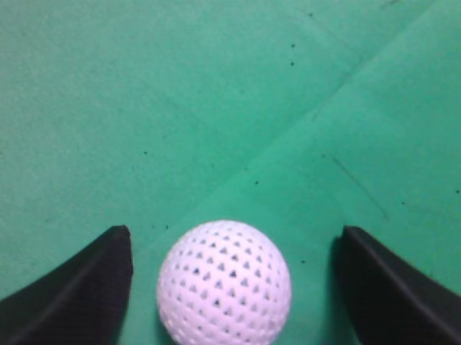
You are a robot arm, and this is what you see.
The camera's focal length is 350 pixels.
How far apart are the jaw tips and the ball?
0.029m
